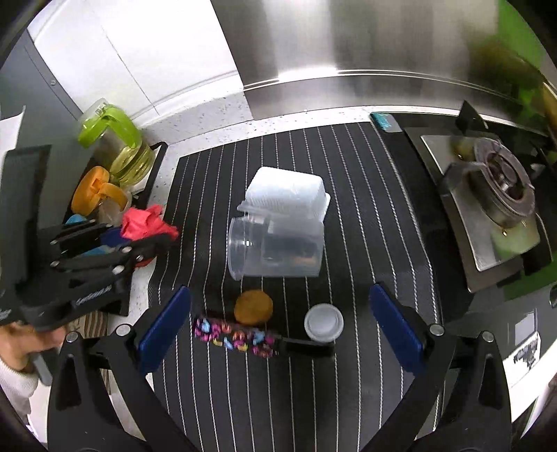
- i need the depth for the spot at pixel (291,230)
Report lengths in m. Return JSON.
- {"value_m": 0.159}
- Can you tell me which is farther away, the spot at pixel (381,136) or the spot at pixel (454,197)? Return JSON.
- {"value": "spot at pixel (381,136)"}
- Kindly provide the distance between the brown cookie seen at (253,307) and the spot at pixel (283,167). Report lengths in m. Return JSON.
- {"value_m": 0.165}
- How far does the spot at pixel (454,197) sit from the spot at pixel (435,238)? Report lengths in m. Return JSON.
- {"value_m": 0.058}
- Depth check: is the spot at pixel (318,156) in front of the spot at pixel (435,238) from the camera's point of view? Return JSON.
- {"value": false}
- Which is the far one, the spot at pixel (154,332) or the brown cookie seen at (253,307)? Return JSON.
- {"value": "brown cookie seen at (253,307)"}
